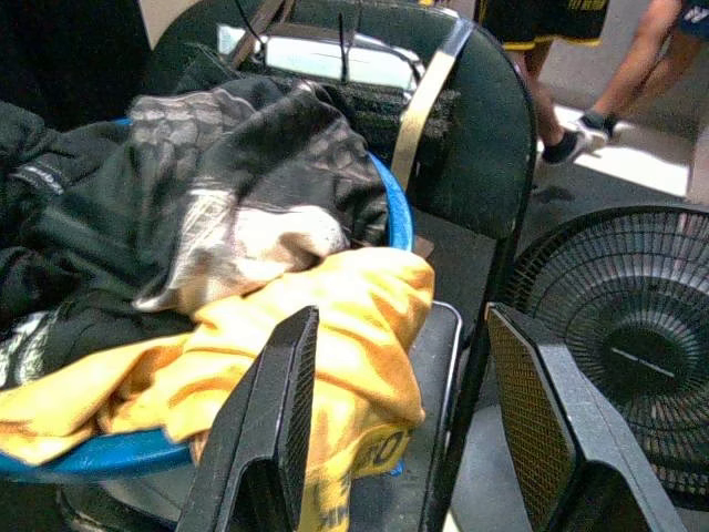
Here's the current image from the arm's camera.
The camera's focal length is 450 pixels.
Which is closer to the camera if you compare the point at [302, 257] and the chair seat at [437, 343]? point at [302, 257]
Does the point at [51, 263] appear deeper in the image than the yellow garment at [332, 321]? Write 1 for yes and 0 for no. 1
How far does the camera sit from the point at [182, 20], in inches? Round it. 18
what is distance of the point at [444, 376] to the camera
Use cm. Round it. 56
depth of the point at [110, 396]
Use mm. 191
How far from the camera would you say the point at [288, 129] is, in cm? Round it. 26
